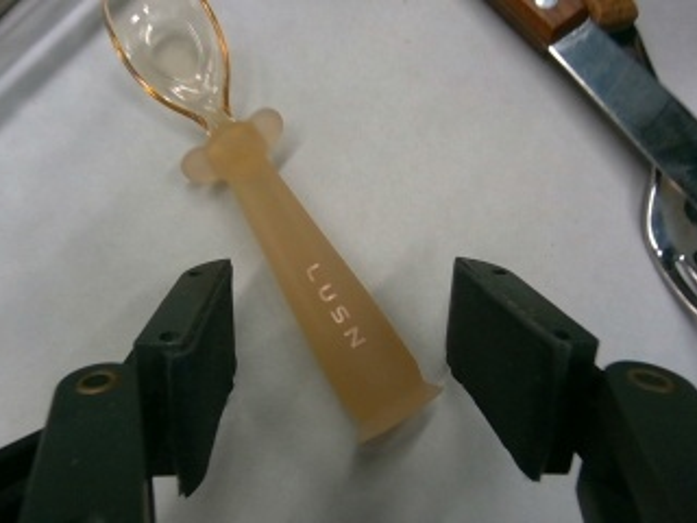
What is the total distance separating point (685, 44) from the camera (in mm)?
149

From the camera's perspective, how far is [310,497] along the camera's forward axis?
102 millimetres

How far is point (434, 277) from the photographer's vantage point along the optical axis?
0.12 meters

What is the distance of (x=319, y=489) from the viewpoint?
0.338 feet

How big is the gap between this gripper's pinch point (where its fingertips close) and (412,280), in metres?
0.02

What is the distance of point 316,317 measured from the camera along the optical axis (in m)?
0.10

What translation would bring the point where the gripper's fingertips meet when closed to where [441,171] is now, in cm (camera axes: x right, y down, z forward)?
(2.5, -3.2, 1.5)

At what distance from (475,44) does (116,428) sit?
13.7 cm

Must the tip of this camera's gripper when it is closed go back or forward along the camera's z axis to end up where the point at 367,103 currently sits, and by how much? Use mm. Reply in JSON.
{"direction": "forward", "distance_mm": 18}

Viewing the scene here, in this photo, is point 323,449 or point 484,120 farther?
point 484,120

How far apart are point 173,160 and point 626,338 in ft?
0.40

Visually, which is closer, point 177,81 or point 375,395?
point 375,395

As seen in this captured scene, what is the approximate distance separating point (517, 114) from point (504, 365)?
0.274 ft

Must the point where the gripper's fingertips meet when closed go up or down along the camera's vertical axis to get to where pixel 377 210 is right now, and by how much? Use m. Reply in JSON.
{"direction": "up", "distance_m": 0.021}

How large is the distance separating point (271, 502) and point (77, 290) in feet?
0.22

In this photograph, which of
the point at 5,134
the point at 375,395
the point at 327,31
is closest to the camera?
the point at 375,395

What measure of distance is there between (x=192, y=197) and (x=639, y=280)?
11.5 centimetres

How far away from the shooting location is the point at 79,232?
0.11m

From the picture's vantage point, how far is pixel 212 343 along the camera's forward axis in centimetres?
7.5

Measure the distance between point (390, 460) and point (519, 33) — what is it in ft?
0.41

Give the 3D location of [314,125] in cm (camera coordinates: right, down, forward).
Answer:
(-0.9, -3.7, 12.8)

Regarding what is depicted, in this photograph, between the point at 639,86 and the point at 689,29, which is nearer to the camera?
the point at 639,86

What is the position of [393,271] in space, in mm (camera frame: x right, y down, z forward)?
(11, 2, 119)

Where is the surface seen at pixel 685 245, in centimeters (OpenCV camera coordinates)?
(8.3, -0.4, 12.5)

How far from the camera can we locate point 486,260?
0.402 ft

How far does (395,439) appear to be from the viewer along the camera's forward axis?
0.354 feet

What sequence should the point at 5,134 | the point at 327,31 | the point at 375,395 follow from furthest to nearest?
the point at 327,31
the point at 5,134
the point at 375,395
